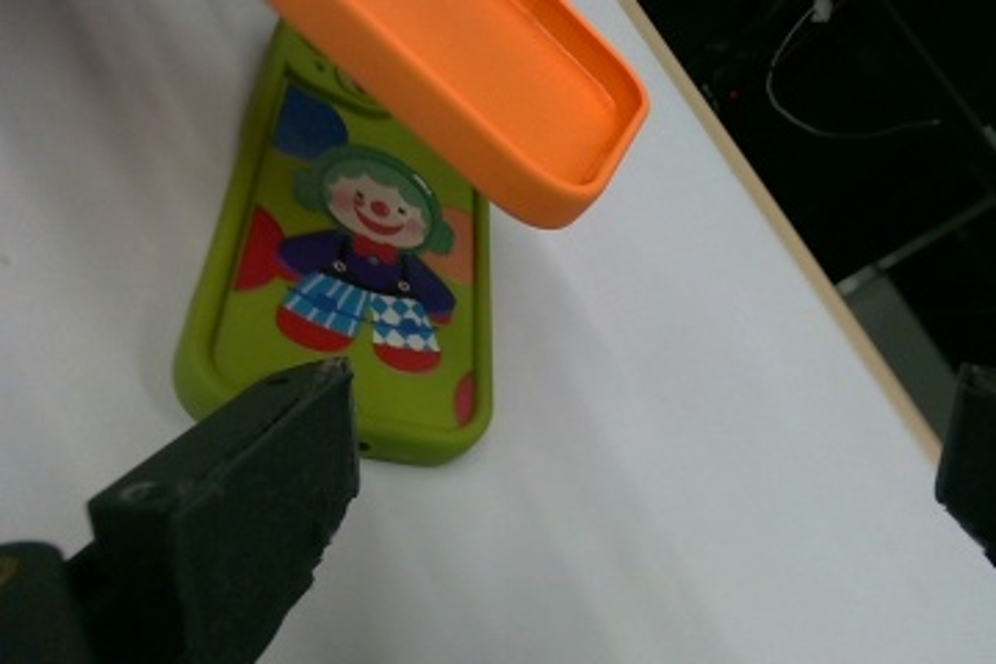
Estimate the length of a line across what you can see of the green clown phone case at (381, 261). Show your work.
Actual span ~ 7.4 cm
Edges: (222, 216), (488, 292)
Apparent span = sqrt((488 - 222)**2 + (292 - 216)**2) = 277 px
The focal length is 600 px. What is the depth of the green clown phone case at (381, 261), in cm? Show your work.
Depth = focal length * actual span / apparent span = 600 * 7.4 / 277 = 16.0 cm
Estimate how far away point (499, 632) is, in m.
0.152
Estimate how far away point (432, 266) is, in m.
0.182
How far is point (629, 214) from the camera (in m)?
0.292
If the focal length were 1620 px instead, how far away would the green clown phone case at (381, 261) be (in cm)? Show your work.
Depth = focal length * actual span / apparent span = 1620 * 7.4 / 277 = 43.3 cm
